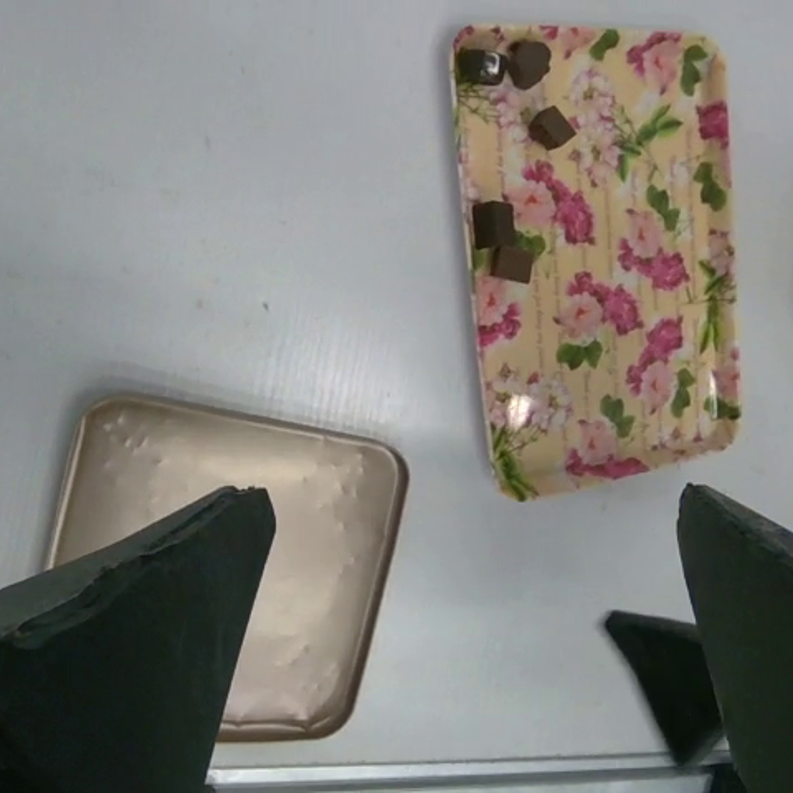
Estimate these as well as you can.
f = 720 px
**How far should I advance the hand so its fingertips are level with the chocolate at 552,126?
A) 186 millimeters B) 334 millimeters C) 599 millimeters**
B)

**What lateral offset separates the chocolate at 552,126 from the gripper's fingertips?
A) right 48 millimeters B) left 48 millimeters**
A)

